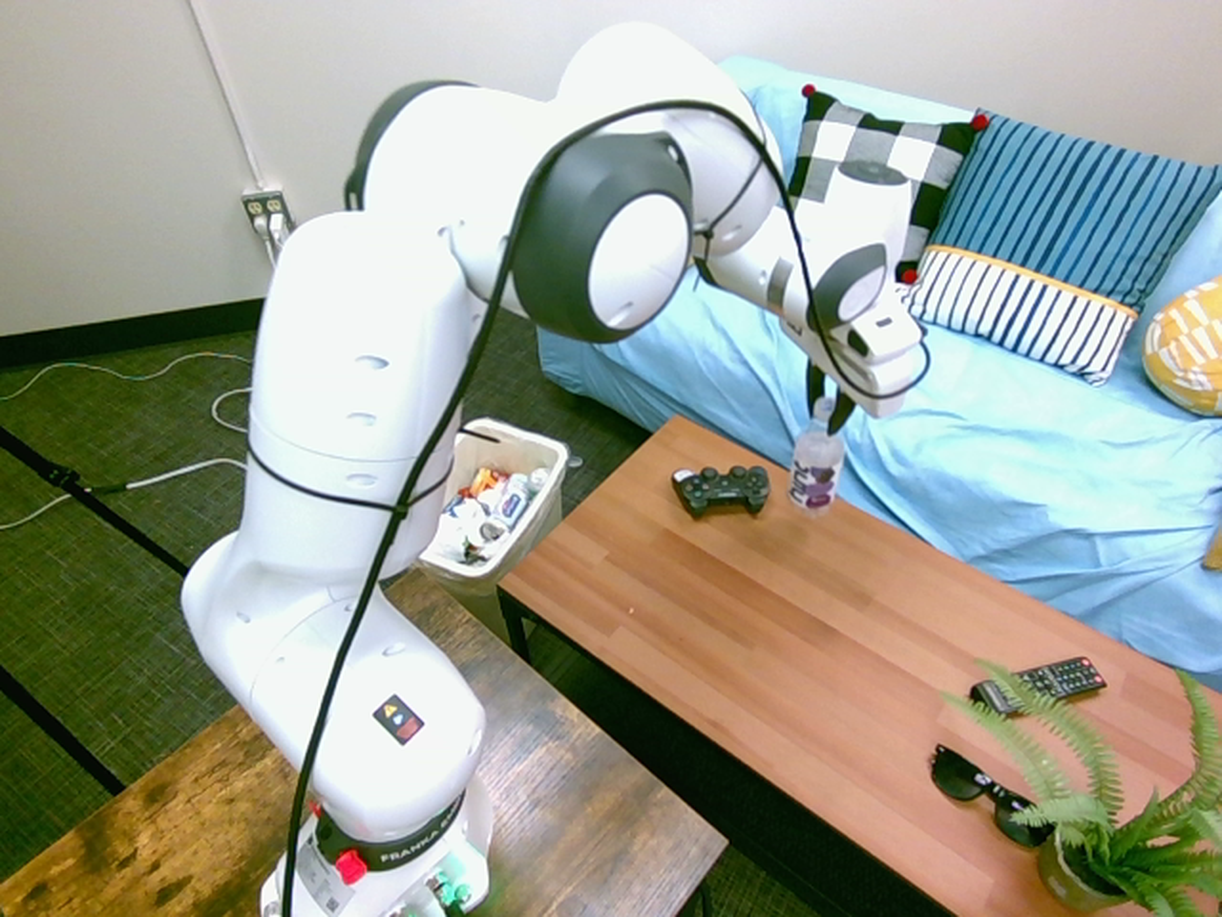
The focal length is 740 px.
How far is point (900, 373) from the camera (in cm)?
78.9
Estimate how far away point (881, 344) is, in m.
0.765
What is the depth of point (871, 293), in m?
0.708
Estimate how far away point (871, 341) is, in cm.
76.8
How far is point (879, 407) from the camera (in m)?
0.811
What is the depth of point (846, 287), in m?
0.673
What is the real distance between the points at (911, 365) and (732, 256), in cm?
35.5
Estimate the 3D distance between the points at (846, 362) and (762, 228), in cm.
36.6
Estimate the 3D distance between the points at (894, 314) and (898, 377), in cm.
6.7
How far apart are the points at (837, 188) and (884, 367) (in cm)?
19.5
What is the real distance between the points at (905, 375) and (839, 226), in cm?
19.9
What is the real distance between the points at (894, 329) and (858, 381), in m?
0.077
